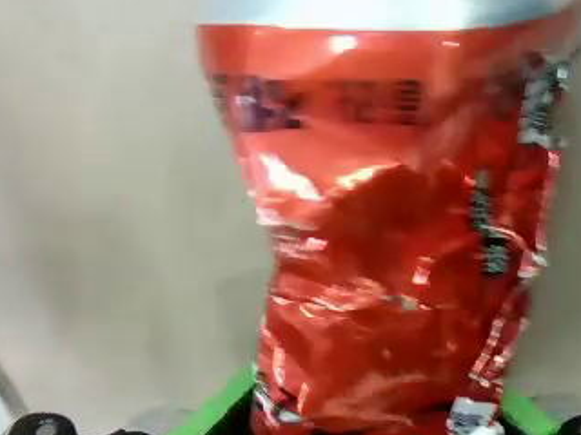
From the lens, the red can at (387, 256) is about 0.088 m away.
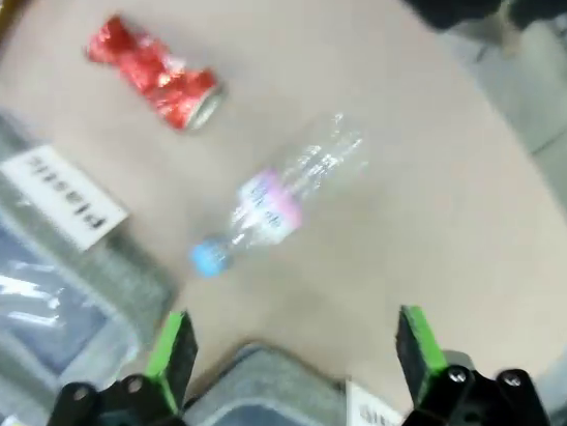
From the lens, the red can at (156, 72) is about 0.278 m away.
